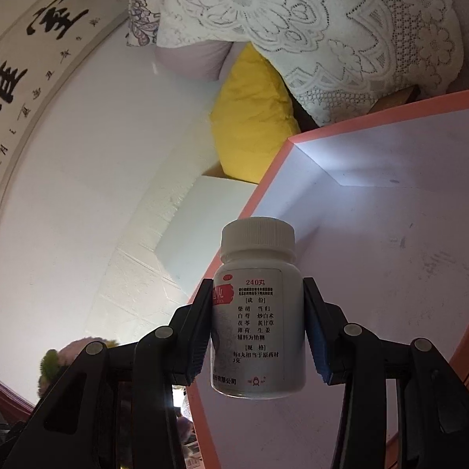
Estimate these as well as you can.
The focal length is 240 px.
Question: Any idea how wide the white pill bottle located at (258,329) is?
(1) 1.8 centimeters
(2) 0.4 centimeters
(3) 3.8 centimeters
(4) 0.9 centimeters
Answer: (3) 3.8 centimeters

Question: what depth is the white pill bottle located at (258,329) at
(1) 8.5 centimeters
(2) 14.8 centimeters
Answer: (1) 8.5 centimeters

